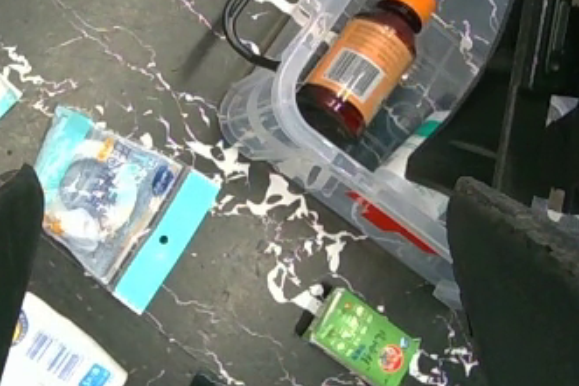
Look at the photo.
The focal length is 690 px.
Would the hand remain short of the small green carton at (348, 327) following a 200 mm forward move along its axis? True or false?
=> False.
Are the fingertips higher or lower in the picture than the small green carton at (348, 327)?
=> Higher.
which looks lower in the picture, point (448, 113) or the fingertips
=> The fingertips.
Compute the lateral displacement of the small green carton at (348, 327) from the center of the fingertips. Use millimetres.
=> Right: 58 mm.
